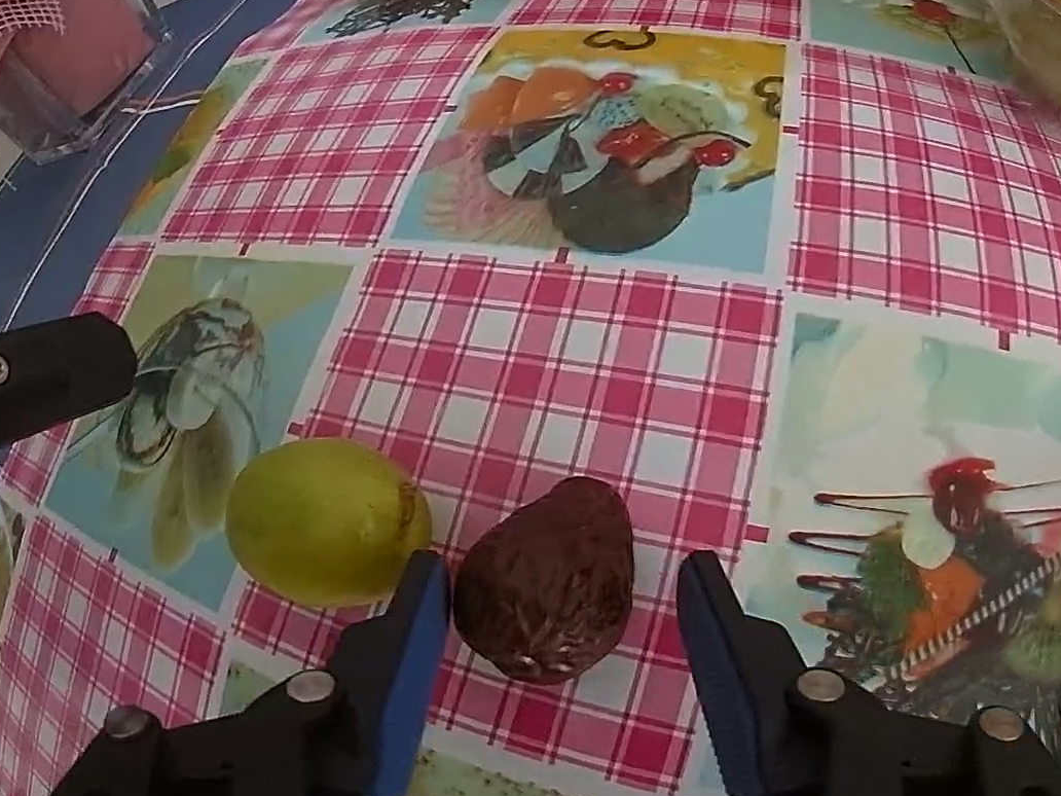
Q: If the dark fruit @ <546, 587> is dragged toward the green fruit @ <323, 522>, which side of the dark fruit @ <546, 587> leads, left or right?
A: left
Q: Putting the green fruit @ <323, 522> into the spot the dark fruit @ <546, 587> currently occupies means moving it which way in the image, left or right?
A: right
